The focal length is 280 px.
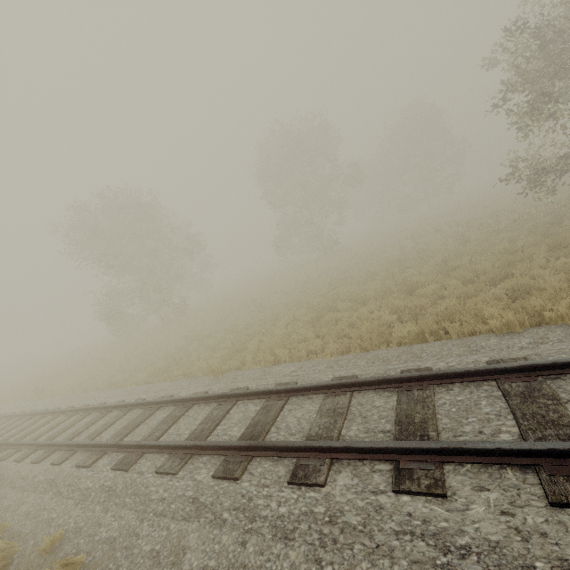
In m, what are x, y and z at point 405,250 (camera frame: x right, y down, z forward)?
(8.07, -2.29, 19.06)

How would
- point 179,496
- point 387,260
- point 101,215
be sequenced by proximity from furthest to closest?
point 101,215 > point 387,260 > point 179,496

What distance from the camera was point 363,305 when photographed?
11.6 metres

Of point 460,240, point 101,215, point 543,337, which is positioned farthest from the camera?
point 101,215

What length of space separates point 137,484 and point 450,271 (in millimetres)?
12165

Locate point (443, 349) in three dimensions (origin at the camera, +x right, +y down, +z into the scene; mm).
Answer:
(3287, 1343, 5926)

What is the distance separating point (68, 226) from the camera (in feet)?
74.8

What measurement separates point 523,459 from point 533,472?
13 centimetres

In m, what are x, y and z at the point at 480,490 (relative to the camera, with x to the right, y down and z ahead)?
(2.01, 2.11, 2.93)

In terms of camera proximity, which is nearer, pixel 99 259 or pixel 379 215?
pixel 99 259

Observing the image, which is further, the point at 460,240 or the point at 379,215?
the point at 379,215

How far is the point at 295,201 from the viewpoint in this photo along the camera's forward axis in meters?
30.1

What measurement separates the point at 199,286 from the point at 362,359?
97.6ft

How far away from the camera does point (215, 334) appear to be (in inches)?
607

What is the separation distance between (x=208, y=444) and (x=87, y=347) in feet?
101

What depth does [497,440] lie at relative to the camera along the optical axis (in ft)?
11.1

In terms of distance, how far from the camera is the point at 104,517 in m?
4.75

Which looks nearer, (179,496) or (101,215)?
(179,496)

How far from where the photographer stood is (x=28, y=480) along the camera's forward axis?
6723 mm

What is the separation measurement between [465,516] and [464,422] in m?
1.29

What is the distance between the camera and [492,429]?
3551 millimetres

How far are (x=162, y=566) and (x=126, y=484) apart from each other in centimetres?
215

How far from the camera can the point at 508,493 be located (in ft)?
9.21
